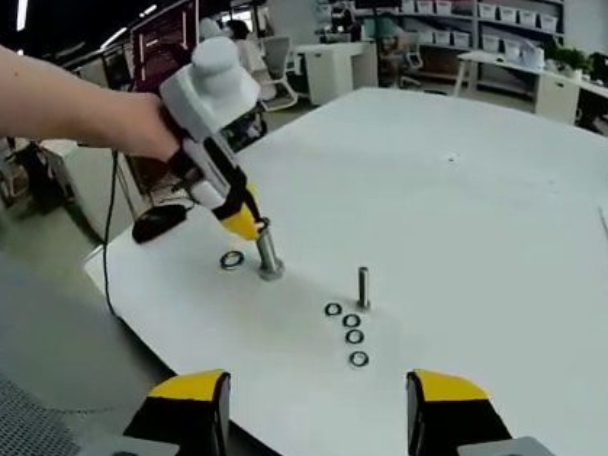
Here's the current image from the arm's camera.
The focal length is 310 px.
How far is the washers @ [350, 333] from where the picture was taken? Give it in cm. approximately 29.9cm
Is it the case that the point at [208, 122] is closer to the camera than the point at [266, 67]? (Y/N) Y
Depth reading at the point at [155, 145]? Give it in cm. approximately 23.5cm
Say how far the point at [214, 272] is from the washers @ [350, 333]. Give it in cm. approximately 20.7cm
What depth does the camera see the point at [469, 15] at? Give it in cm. approximately 339.2cm
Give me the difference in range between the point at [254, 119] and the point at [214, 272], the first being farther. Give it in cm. approximately 194.2cm
